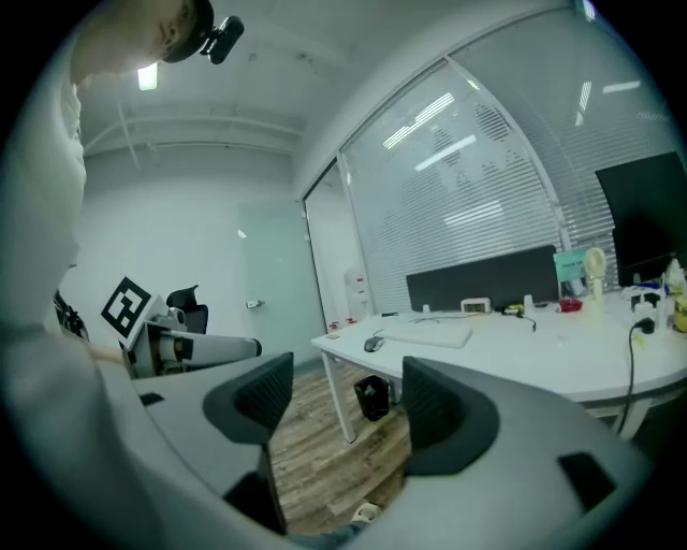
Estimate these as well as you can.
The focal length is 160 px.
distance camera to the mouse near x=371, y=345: 56.8 cm
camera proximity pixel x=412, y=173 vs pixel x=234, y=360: pixel x=234, y=360
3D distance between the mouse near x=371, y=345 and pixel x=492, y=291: 62.5 cm
